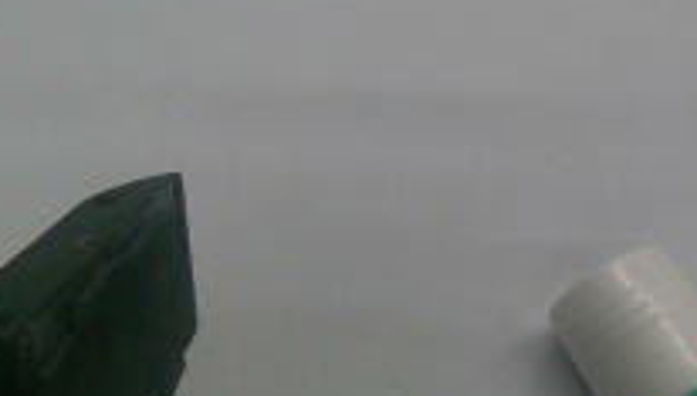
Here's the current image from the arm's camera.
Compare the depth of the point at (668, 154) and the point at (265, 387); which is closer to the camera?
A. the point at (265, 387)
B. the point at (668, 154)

A.

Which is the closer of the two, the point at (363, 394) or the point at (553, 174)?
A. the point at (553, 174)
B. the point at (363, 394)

B.

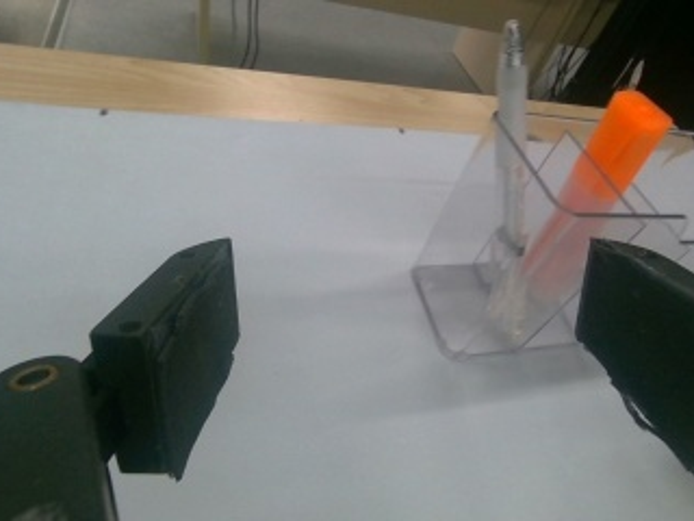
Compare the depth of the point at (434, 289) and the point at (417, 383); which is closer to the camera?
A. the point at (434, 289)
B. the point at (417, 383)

B.

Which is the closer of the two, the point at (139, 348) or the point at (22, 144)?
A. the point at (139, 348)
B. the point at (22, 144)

A.

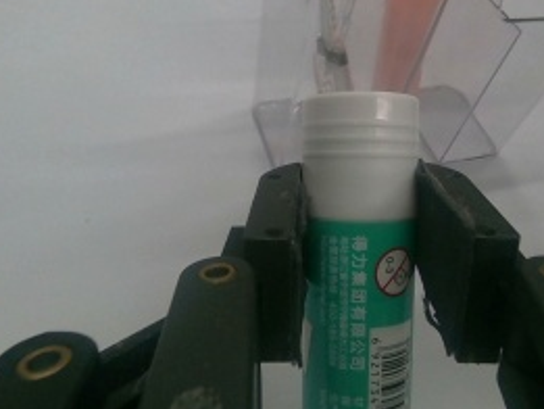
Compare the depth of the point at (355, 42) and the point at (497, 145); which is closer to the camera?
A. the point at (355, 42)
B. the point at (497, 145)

A.

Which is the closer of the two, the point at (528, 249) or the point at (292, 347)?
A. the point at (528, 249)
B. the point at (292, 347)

B.

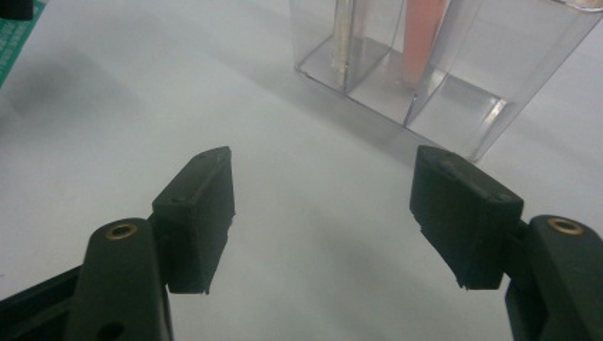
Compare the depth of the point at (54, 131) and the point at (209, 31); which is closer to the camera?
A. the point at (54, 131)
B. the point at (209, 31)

A.

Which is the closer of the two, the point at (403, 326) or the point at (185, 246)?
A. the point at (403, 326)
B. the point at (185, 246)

B.

